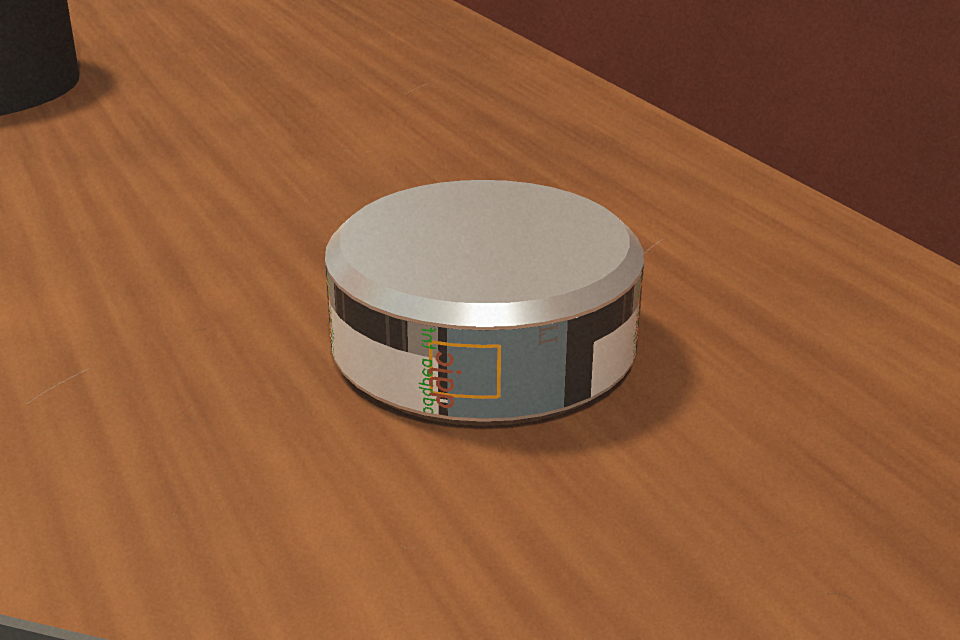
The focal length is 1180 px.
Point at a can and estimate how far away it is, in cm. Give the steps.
Position in the image: (484, 301)
Opposite edges: (327, 303), (640, 303)
Apparent span = 640 − 327 = 313 px
Physical span ≈ 8.1 cm
Depth = focal length × physical span ÷ apparent span = 1180 × 8.1 ÷ 313 = 30.5 cm
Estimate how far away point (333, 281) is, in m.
0.30
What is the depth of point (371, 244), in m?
0.31
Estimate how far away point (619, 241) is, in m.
0.31
